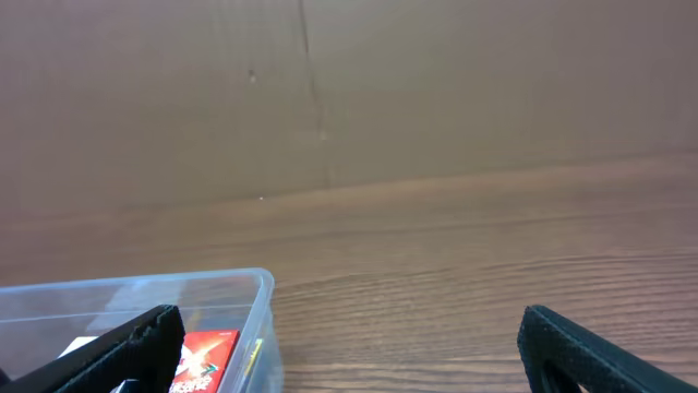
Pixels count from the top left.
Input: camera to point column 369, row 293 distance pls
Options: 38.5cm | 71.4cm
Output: 38.5cm
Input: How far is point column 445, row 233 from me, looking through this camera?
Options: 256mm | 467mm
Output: 467mm
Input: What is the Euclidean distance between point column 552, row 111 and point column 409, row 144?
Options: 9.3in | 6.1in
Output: 9.3in
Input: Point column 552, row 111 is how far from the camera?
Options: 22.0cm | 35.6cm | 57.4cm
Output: 57.4cm
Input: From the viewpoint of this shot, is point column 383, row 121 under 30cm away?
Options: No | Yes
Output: No
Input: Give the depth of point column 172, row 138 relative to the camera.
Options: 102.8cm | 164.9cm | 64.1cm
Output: 64.1cm
